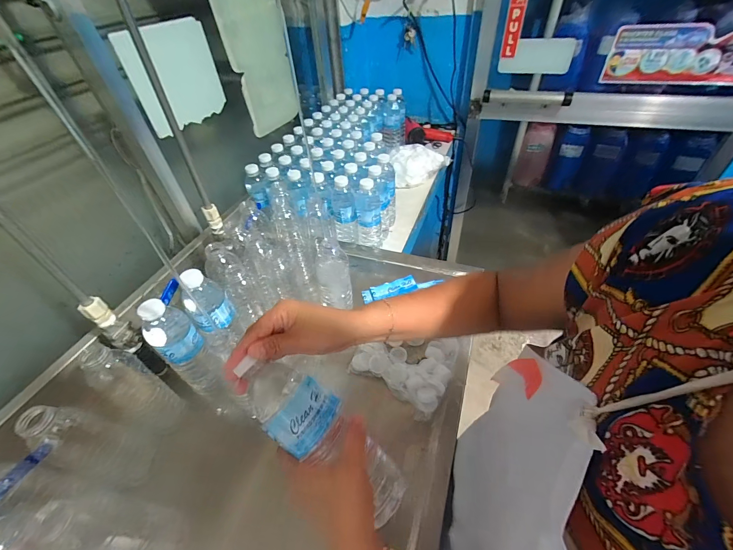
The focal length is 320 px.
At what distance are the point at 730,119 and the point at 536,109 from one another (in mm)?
599

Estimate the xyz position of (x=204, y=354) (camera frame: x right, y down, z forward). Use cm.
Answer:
(-26.4, 13.0, 51.3)

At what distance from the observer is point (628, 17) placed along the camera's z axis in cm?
165.2

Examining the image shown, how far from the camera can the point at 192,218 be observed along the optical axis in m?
0.72

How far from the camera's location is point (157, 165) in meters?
0.64

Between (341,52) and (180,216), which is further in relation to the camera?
(341,52)

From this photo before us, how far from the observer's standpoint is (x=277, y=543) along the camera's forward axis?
43.9 centimetres

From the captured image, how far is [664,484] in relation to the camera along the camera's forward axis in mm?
172

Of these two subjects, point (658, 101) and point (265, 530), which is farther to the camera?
point (658, 101)

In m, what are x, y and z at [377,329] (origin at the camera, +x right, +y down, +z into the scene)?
(0.013, 0.062, 0.358)

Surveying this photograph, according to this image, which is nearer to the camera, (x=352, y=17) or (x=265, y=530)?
(x=265, y=530)

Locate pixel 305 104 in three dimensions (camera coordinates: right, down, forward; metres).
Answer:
(-0.216, -0.607, 1.123)

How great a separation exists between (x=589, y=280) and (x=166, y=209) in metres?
0.77

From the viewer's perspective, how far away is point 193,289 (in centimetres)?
48.0

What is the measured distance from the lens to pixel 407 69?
1258 millimetres

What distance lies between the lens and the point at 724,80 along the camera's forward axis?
3.188 ft

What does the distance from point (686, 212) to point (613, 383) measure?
0.13 metres

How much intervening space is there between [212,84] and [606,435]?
890mm

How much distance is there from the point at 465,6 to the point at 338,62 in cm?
50.9

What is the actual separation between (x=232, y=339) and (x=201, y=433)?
0.802 feet

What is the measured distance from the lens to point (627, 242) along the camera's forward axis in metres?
0.25

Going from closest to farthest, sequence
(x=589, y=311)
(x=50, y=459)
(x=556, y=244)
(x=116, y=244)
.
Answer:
(x=589, y=311) → (x=50, y=459) → (x=116, y=244) → (x=556, y=244)

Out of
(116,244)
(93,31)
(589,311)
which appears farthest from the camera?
(116,244)
